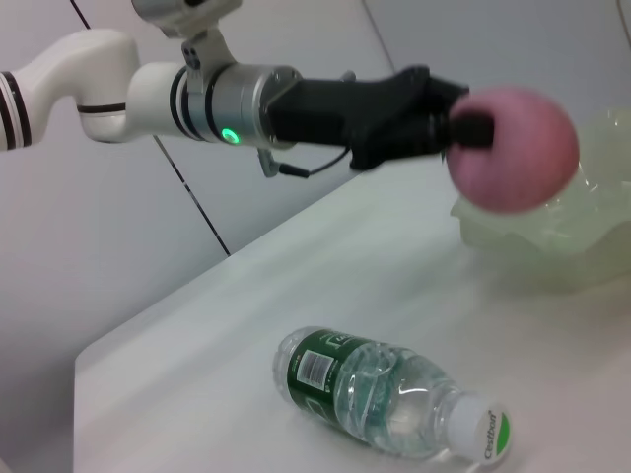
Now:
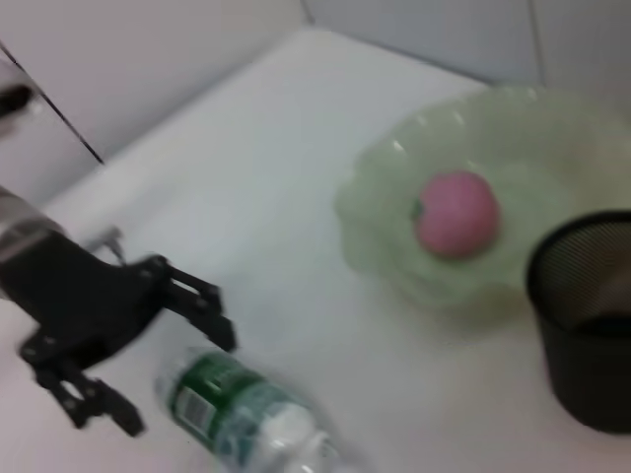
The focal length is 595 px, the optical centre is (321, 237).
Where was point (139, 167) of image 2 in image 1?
[264, 250]
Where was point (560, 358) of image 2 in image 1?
out of view
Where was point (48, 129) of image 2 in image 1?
[191, 222]
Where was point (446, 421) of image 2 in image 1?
[583, 379]
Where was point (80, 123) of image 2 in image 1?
[217, 219]
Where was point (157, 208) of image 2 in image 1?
[278, 272]
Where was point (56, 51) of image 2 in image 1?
[207, 155]
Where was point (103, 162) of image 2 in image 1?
[232, 257]
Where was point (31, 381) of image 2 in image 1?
[147, 405]
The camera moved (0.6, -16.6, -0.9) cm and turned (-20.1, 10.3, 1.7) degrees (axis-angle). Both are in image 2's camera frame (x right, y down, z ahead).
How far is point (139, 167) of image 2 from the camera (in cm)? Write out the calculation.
Same point in image 1: (264, 250)
Lens distortion: small
With the camera's turn undone = (264, 250) rotated by (20.1, -10.3, -1.7) degrees = (142, 33)
Shift in y = 33 - 167 = -134 px
Pixels from centre = 33 - 237 = -204 px
Depth = (focal length · move down - pixels from centre · move ahead) / shift = (595 · (-16.6) - (-204) · (-0.9)) / (-134) = (-9877 - 183.6) / (-134) = -10060.6 / (-134) = 75.1 cm
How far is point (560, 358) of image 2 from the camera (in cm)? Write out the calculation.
Same point in image 1: out of view, so can't triangulate
Depth by eye ≈ 30.9 cm
